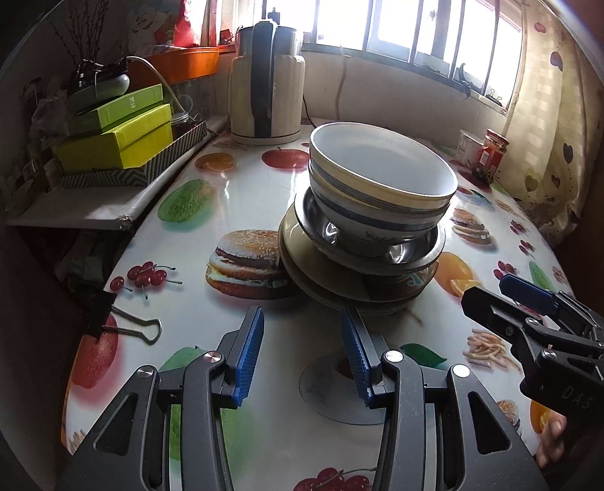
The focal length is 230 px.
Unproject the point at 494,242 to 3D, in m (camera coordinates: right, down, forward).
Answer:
(0.303, -0.017, 0.269)

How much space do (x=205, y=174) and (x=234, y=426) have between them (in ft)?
1.049

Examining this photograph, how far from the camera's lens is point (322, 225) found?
0.182 meters

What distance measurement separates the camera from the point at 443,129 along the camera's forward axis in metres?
0.554

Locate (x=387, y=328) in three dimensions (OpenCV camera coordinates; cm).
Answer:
(7.3, 6.2, 17.7)

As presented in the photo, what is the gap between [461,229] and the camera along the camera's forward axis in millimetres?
278

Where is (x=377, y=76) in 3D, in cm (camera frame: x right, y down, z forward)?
(21.5, -49.0, 48.0)

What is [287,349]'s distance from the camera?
0.530ft

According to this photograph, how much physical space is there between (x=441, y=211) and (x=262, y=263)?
15.7 cm

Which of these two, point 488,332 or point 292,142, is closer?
point 488,332

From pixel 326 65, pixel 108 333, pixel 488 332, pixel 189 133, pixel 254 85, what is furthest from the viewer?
pixel 326 65

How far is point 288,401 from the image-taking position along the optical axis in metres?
0.135

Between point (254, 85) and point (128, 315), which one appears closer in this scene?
point (128, 315)

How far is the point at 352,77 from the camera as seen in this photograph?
49.1cm

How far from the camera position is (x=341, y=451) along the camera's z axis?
0.363ft

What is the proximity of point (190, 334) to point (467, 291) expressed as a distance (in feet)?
0.643

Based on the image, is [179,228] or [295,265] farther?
[179,228]

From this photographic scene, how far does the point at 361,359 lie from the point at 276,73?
412 millimetres

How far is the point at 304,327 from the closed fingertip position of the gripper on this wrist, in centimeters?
5.0

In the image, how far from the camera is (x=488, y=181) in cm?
41.3

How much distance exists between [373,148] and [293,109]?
0.278 meters

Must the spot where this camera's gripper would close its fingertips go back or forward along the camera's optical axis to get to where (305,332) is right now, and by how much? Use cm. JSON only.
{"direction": "forward", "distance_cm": 4.1}

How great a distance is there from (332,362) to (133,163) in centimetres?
40.5

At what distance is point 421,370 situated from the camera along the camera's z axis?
0.211ft

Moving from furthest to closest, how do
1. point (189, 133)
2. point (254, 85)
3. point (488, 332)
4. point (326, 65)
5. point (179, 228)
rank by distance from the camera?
point (326, 65)
point (189, 133)
point (254, 85)
point (179, 228)
point (488, 332)

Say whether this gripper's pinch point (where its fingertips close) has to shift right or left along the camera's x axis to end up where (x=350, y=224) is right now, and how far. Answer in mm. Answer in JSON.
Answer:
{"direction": "right", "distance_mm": 31}

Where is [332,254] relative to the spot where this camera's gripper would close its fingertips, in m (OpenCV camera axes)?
(0.021, -0.034, 0.022)
